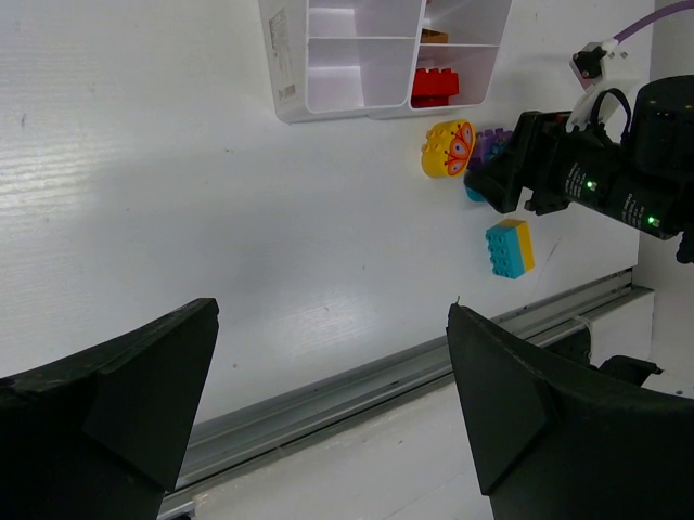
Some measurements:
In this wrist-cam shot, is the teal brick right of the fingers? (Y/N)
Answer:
Y
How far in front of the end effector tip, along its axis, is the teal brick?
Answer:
Close to 26.9cm.
